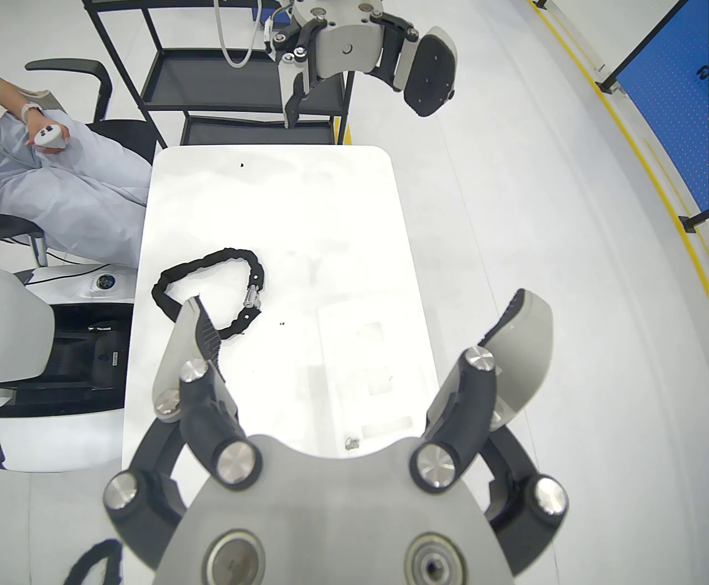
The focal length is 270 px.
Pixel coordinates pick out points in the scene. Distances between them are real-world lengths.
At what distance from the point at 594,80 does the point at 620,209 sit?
4.607ft

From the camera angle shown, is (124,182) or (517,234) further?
(517,234)

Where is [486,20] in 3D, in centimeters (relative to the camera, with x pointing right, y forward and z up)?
(136.8, 227.9, 251.5)

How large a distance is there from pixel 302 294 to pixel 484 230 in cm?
130.4

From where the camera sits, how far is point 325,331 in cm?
54.9

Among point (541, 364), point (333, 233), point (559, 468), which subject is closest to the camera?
point (541, 364)

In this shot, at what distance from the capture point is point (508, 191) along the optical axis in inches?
62.32

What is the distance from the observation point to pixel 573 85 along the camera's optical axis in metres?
2.084

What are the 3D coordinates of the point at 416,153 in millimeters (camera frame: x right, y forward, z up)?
(448, 1597, 803)

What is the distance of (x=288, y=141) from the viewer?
1.231m

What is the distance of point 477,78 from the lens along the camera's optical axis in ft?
6.343

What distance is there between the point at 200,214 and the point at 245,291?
21.3 centimetres

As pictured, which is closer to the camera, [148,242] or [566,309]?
[148,242]

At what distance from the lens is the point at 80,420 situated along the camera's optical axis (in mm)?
642

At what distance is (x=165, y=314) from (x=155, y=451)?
0.531m

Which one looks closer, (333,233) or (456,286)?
(333,233)

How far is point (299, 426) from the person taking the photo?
1.602ft

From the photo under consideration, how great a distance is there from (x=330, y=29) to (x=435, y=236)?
4.343 ft

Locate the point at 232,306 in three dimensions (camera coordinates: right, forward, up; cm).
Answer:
(-22.9, 54.1, -4.6)

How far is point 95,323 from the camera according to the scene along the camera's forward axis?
2.621 feet

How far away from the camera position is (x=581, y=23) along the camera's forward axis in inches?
84.54

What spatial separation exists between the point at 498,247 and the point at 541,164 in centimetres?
82.6

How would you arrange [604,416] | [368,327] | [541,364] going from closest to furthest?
1. [541,364]
2. [368,327]
3. [604,416]
